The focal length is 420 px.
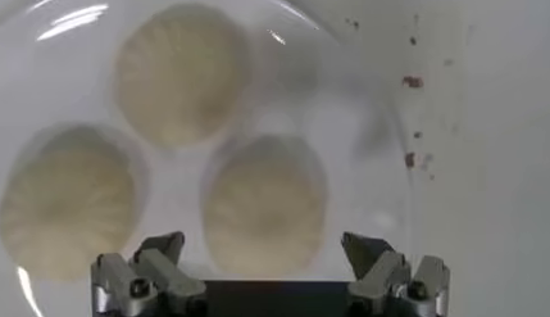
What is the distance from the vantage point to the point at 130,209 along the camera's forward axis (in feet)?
0.886

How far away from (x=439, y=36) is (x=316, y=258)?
179mm

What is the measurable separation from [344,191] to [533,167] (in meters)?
0.148

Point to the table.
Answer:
(413,77)

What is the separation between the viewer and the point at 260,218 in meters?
0.288

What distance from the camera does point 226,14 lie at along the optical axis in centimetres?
25.9

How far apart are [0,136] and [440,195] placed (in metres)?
0.298

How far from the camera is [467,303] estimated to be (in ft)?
1.047

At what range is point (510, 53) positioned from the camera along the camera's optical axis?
31.4cm

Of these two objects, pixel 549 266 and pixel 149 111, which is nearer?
pixel 149 111

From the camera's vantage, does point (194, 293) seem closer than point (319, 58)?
Yes

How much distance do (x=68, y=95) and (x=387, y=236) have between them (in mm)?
226

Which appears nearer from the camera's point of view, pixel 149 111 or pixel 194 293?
pixel 194 293

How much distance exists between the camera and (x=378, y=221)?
0.286m

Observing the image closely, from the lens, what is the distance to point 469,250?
0.317 metres

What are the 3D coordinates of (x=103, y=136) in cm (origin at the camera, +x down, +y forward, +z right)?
(-1.4, 26.2, -11.1)

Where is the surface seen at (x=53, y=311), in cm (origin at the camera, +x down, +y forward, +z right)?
(9.8, 26.4, -14.3)

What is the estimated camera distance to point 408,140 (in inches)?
12.00
